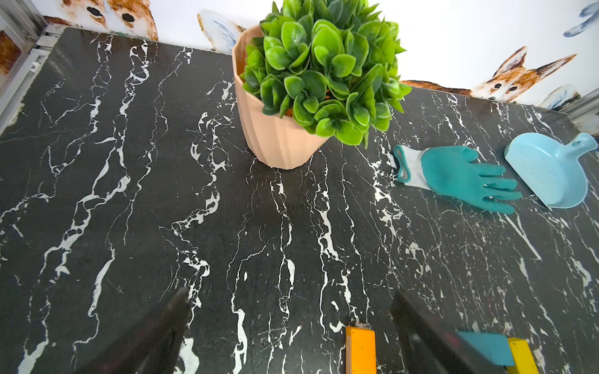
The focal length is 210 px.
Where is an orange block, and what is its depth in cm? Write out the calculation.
Location: (359, 350)
Endpoints: (346, 350), (375, 350)
Size in pixels = 375 − 346 = 29 px
Physical size ≈ 3.2 cm
Distance from the camera = focal length × physical size / size in pixels = 210 × 3.2 / 29 = 23.2 cm
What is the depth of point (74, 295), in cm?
20.0
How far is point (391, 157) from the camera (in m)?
0.35
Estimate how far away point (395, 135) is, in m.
0.38
